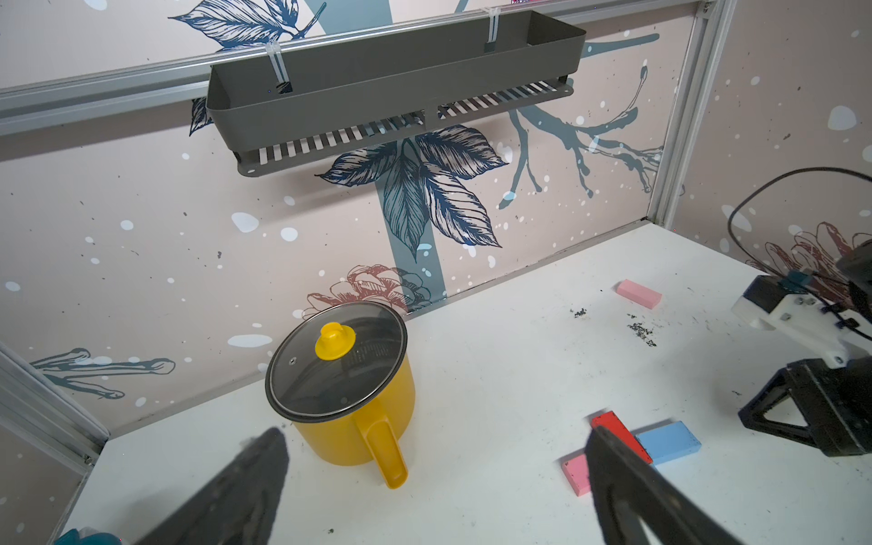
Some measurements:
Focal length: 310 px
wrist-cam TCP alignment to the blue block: 26.7 cm right and 23.3 cm down
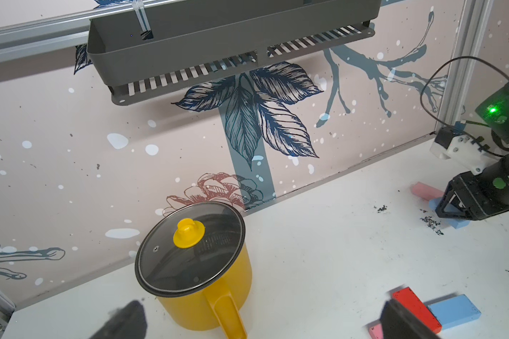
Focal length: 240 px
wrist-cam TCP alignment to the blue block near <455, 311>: 27.4 cm right and 22.9 cm down
